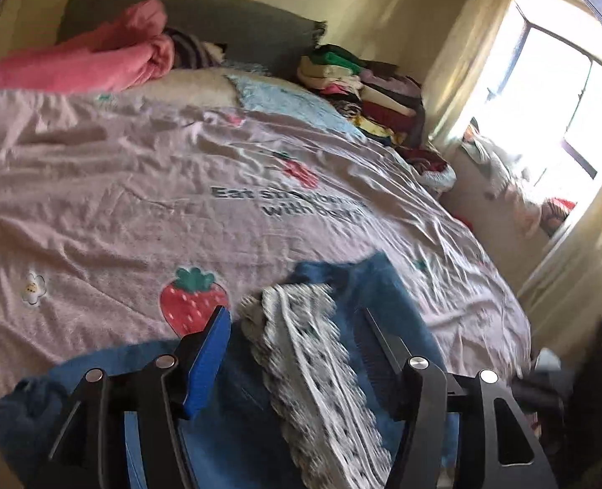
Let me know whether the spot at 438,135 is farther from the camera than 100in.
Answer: No
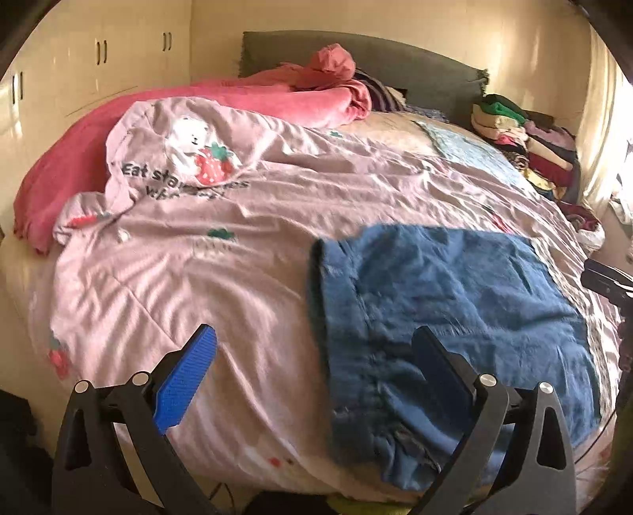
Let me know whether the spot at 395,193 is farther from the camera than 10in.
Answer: Yes
